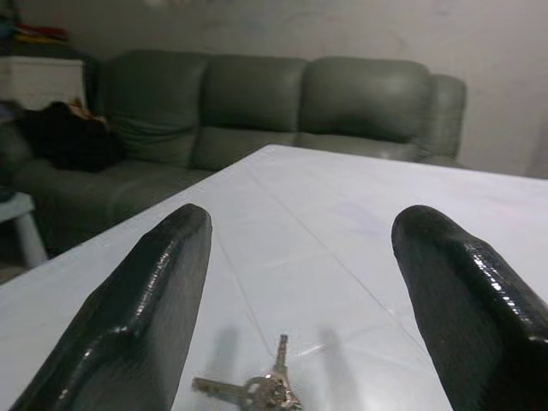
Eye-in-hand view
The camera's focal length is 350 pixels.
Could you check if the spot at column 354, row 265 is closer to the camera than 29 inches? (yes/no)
Yes.
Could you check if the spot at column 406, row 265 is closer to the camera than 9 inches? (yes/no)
Yes.
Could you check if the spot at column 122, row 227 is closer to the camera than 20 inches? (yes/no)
Yes.
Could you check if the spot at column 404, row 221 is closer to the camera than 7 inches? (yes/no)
Yes.
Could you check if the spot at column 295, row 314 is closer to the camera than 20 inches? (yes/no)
Yes.
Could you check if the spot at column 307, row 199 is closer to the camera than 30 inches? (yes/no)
Yes.
